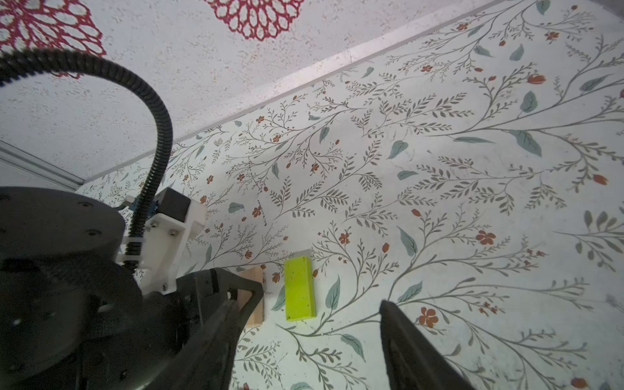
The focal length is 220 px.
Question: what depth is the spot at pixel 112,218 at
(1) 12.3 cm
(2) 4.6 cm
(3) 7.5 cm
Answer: (1) 12.3 cm

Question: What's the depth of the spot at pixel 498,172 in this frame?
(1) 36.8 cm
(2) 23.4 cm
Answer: (2) 23.4 cm

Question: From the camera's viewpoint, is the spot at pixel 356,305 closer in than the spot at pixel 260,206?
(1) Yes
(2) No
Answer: (1) Yes

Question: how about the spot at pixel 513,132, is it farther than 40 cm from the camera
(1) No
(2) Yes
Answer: (1) No

